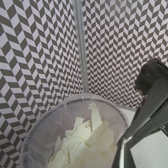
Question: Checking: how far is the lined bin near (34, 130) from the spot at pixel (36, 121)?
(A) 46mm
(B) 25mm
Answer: B

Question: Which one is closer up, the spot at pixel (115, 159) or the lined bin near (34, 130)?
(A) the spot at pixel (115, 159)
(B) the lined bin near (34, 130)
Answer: A

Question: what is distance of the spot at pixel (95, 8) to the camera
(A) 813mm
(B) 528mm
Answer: B

